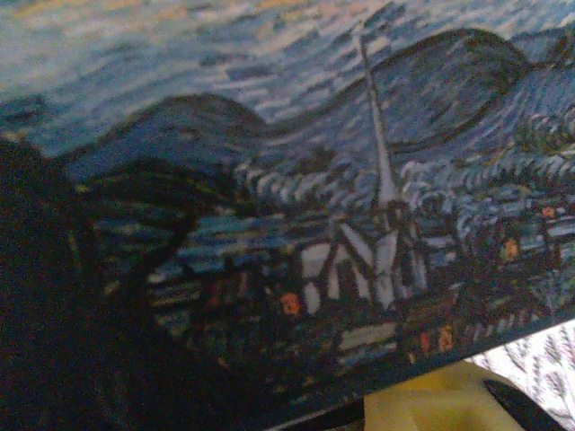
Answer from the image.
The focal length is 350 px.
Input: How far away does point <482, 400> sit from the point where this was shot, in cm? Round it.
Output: about 6 cm
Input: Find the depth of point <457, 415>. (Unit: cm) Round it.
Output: about 5 cm
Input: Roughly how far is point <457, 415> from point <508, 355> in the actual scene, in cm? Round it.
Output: about 13 cm
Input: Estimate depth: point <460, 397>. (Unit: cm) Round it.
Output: about 6 cm
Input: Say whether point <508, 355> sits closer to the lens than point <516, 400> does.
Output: no
